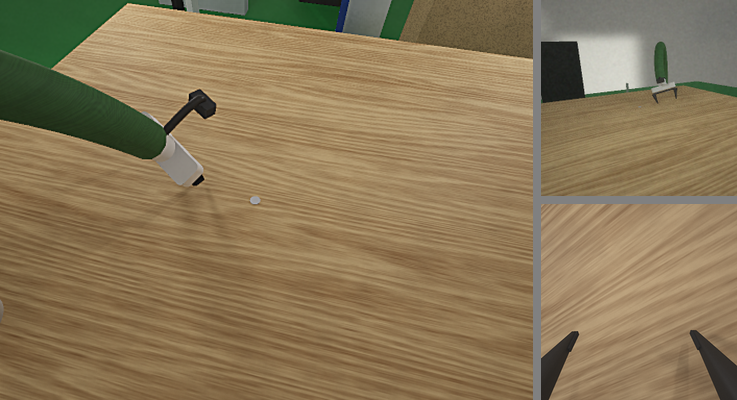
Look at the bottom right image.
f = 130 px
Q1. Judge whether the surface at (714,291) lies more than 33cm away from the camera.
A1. nope

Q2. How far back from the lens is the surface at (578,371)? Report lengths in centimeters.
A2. It's about 18cm away.

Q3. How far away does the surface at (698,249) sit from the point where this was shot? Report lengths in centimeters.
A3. That's 13cm.

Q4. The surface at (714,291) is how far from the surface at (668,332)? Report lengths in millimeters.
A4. Roughly 64mm.

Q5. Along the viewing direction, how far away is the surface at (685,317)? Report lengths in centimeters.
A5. The depth is 14cm.

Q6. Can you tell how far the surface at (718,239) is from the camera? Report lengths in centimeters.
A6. Somewhere near 13cm.

